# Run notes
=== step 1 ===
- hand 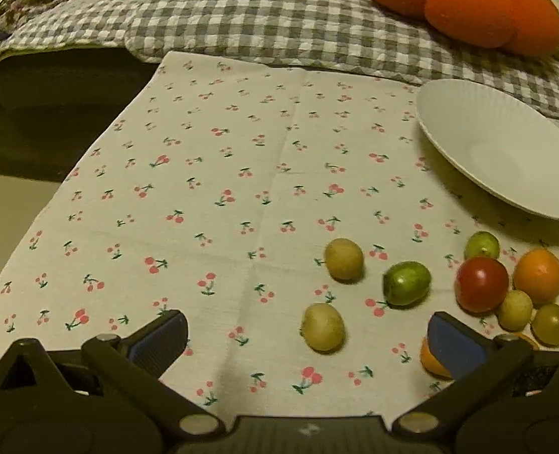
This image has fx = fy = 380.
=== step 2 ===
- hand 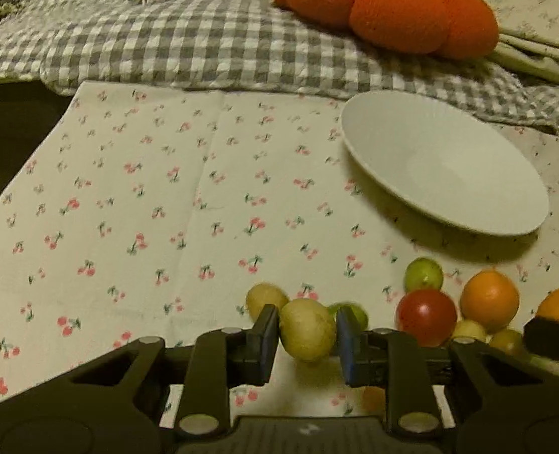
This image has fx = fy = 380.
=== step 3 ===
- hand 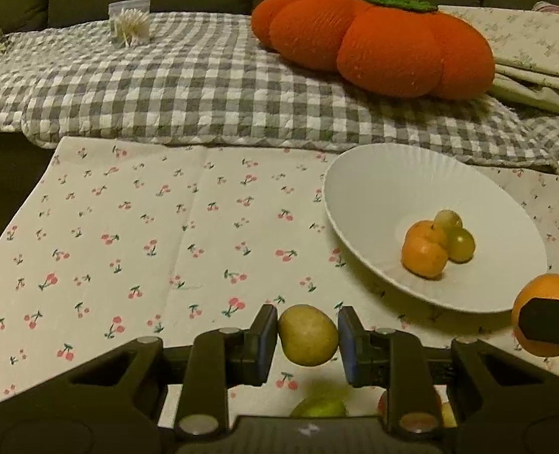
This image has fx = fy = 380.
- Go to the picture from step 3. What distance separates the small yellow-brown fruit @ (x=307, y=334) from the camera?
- Approx. 5.4 inches.
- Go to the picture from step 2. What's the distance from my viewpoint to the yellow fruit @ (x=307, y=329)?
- Approx. 5.4 inches.
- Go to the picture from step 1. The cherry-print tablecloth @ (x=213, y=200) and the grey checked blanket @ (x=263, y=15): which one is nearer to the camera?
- The cherry-print tablecloth.
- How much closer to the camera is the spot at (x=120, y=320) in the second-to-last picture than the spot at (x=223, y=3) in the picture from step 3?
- 21.9 inches.
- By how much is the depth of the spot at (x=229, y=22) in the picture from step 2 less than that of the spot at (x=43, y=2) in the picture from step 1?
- 6.1 inches.
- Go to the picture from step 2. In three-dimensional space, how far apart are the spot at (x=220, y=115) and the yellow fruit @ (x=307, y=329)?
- Approx. 11.9 inches.
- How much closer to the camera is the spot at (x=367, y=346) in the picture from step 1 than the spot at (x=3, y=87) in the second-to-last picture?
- 7.2 inches.
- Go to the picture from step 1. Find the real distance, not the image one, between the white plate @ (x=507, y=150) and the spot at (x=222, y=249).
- Approx. 12.4 inches.
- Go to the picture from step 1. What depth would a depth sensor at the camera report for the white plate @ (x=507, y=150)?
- Approx. 13.6 inches.
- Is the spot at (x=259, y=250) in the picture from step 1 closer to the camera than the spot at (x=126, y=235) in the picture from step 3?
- Yep.
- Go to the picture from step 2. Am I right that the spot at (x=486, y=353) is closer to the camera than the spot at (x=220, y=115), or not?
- Yep.
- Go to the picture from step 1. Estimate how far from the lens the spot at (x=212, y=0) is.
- Approx. 17.5 inches.
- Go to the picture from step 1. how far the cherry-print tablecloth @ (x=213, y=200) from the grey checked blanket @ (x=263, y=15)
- Approx. 11.5 inches.
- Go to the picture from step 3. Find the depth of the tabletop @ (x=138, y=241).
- Approx. 11.7 inches.
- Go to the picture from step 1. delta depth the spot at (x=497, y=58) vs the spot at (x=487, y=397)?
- Approx. 14.1 inches.
